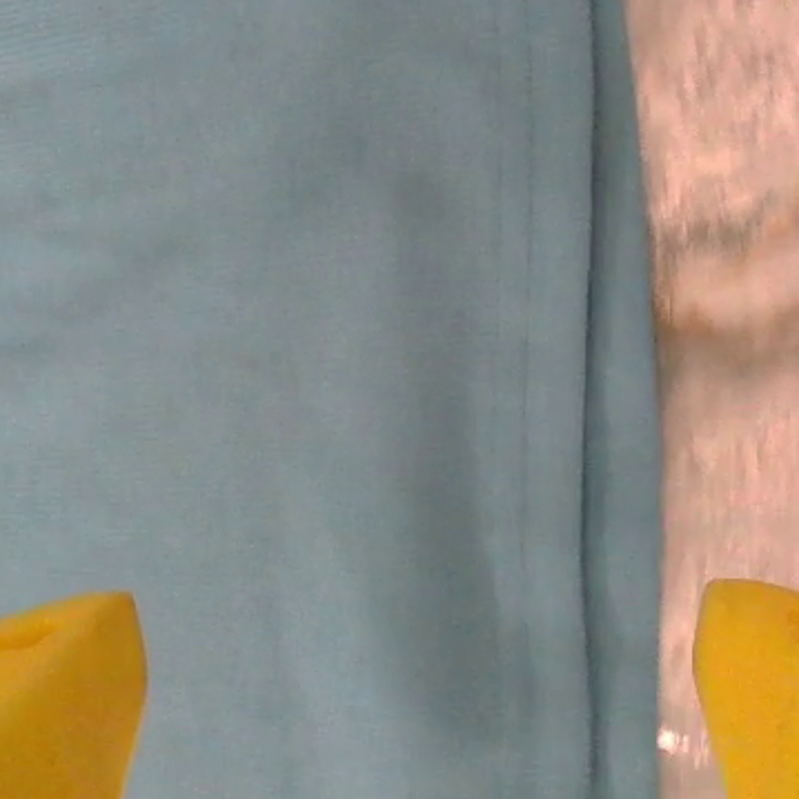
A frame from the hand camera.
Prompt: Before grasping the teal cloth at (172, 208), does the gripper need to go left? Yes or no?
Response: Yes.

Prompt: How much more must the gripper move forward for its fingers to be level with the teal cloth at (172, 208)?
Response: 3.9 inches.

